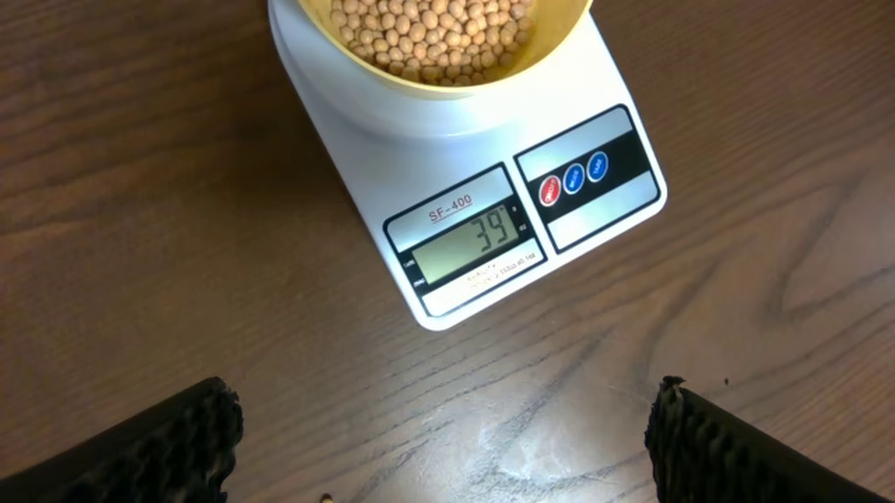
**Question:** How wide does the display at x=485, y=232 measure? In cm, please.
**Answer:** 1.8 cm

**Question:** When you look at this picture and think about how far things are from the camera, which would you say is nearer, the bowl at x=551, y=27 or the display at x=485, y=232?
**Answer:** the bowl

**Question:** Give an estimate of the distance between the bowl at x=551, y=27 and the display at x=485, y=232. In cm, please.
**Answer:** 9.5 cm

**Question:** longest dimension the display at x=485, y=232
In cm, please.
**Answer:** 5.1 cm

